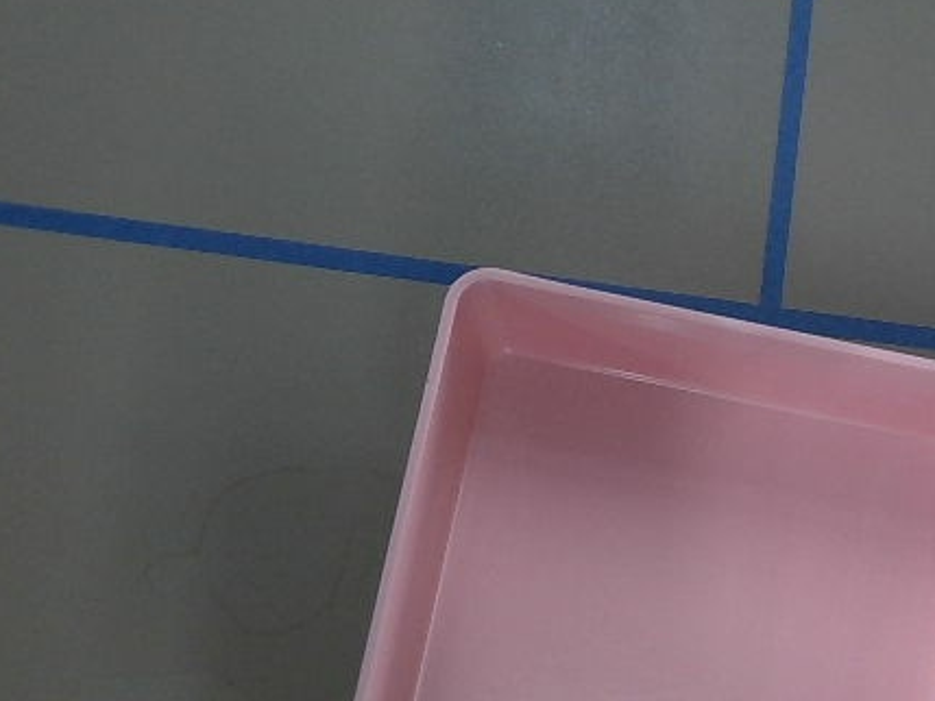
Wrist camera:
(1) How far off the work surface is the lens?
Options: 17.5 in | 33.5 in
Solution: 17.5 in
